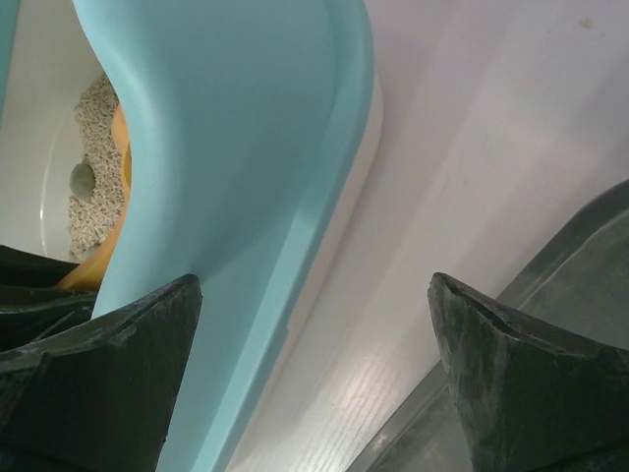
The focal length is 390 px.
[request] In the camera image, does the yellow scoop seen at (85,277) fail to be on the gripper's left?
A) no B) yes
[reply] A
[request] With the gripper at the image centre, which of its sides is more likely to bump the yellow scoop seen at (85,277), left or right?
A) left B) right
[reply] A
